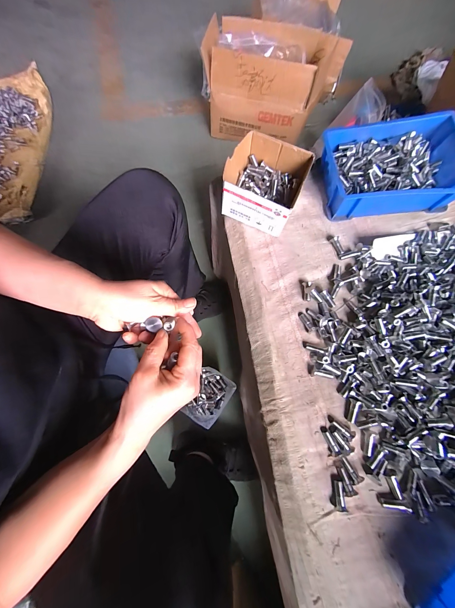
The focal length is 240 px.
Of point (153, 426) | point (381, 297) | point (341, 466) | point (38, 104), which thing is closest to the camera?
point (153, 426)

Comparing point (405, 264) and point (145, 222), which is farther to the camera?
point (405, 264)

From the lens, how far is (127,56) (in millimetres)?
1201

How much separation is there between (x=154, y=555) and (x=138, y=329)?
0.24 meters

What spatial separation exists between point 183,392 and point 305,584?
1.138 feet

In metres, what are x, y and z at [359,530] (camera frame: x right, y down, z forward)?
(0.186, 0.318, 0.334)

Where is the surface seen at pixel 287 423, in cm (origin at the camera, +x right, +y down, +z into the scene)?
(9.4, 18.7, 37.2)

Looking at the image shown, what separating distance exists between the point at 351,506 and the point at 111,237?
0.53 m

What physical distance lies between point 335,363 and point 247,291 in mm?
196

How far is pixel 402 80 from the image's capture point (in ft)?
3.73

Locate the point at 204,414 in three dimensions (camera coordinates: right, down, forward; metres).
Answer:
(-0.056, 0.268, 0.576)

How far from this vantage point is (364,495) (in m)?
0.35

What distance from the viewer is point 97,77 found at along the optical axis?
1.17 meters

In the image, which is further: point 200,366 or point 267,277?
point 267,277

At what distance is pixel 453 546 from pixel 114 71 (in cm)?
191.6

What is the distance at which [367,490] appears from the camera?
1.148 ft

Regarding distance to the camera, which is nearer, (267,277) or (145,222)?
(145,222)

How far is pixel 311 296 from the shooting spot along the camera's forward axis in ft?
1.44

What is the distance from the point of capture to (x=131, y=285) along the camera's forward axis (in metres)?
0.26

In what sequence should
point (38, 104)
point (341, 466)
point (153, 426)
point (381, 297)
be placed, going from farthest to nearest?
point (38, 104), point (381, 297), point (341, 466), point (153, 426)

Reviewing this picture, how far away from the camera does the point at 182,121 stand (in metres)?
1.04

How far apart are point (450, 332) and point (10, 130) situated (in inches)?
61.64

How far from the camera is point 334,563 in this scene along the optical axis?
0.32 meters
